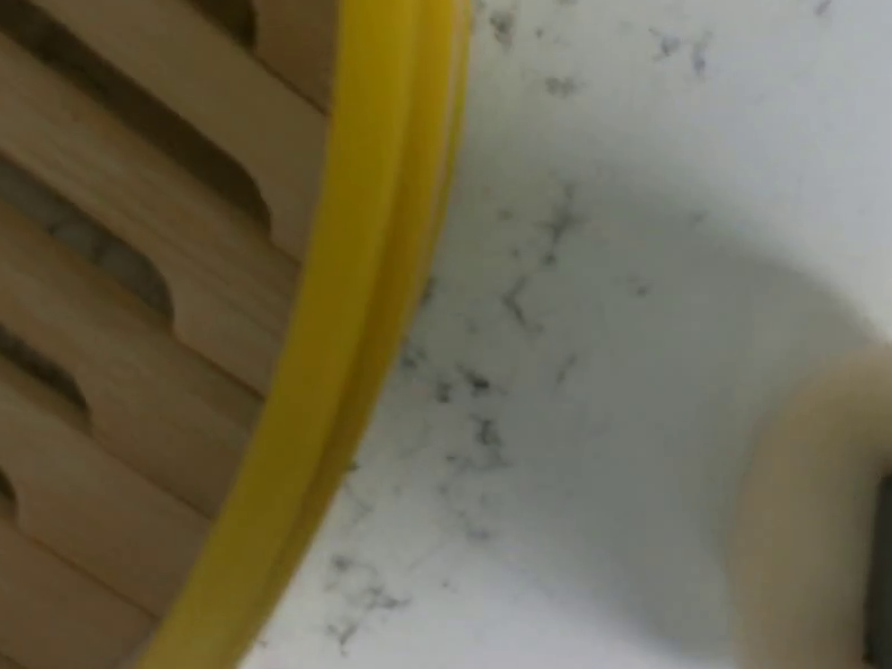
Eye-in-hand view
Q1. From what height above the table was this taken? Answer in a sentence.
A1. The camera is 13.7 cm above the table.

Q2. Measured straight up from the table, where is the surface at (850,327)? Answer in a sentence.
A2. The surface at (850,327) is 0.0 cm above the table.

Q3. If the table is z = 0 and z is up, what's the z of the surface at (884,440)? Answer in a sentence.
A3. The surface at (884,440) is 2.3 cm above the table.

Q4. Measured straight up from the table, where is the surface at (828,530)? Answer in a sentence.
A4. The surface at (828,530) is 2.1 cm above the table.

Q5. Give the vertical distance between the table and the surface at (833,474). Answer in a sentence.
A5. The surface at (833,474) is 1.9 cm above the table.

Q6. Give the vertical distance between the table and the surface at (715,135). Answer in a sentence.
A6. Measured up from the table, the surface at (715,135) is at 0.0 cm.

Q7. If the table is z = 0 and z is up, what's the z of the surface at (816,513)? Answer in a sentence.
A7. Measured up from the table, the surface at (816,513) is at 1.9 cm.

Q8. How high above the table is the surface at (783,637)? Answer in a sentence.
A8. The surface at (783,637) is 2.2 cm above the table.

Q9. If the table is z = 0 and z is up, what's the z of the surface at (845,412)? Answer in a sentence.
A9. The surface at (845,412) is 1.6 cm above the table.

